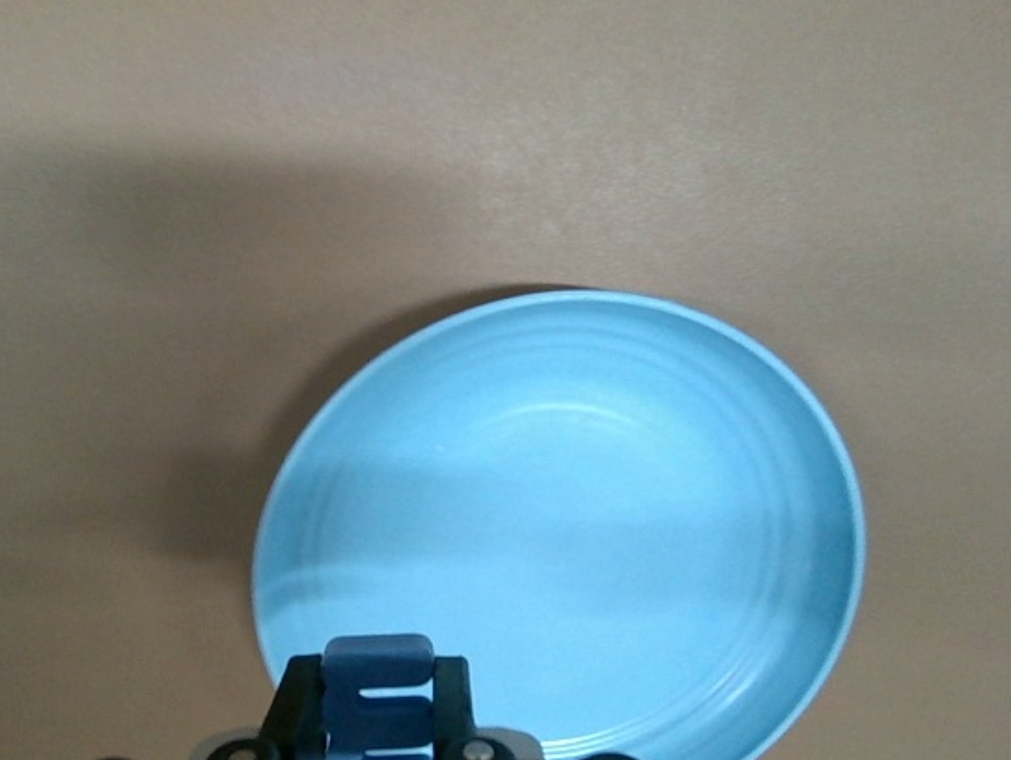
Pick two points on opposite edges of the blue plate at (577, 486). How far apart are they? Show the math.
True size ≈ 18.8 cm
Edge pixels: (304, 433), (850, 615)
Size in pixels = sqrt((850 - 304)^2 + (615 - 433)^2) = 576 px
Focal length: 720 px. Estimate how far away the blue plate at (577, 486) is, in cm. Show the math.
Depth = focal length * true size / size in pixels = 720 * 18.8 / 576 = 23.5 cm
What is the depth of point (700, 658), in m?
0.262
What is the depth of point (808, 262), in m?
0.229
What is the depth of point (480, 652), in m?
0.261
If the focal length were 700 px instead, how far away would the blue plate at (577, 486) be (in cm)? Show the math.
Depth = focal length * true size / size in pixels = 700 * 18.8 / 576 = 22.8 cm
